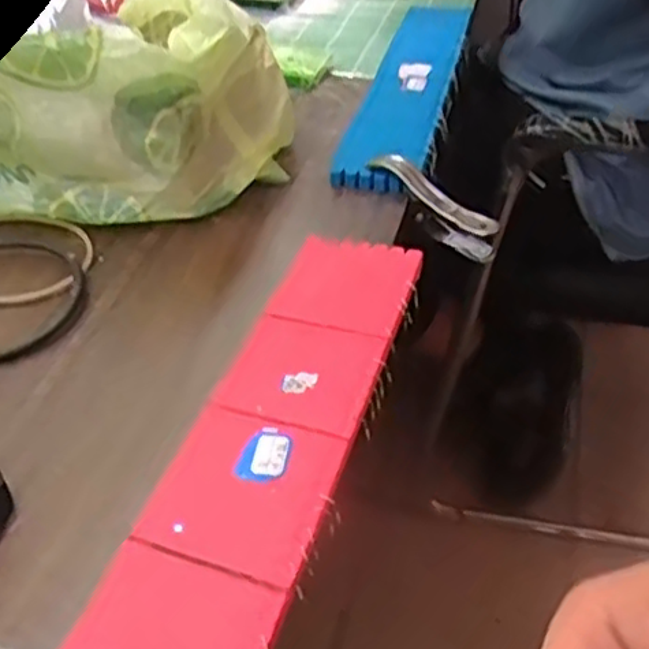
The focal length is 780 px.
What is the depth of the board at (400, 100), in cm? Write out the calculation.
Edge pixels: (427, 7), (373, 192)
Physical size ≈ 17.7 cm
Size in the image = √((427 − 373)² + (192 − 7)²) = 193 px
Distance from the camera = focal length × physical size ÷ size in the image = 780 × 17.7 ÷ 193 = 71.5 cm
